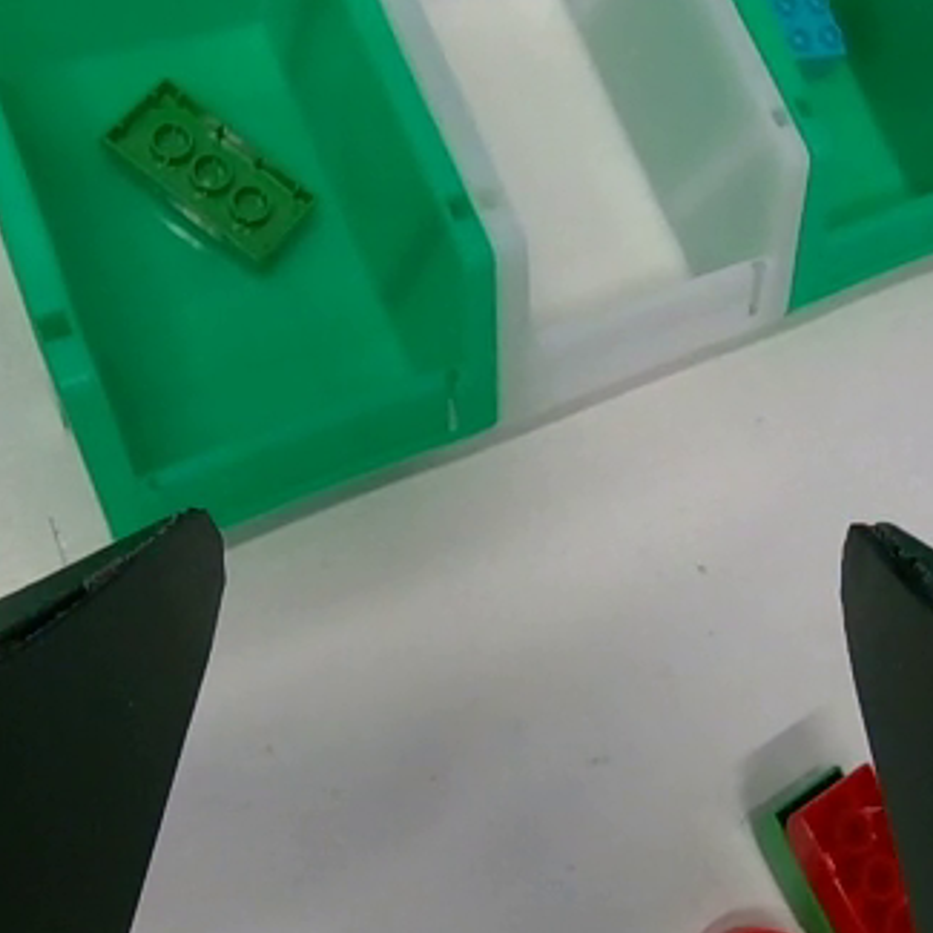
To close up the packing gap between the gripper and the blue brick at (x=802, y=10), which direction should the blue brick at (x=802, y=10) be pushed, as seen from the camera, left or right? left
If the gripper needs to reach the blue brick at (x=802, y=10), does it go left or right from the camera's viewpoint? right
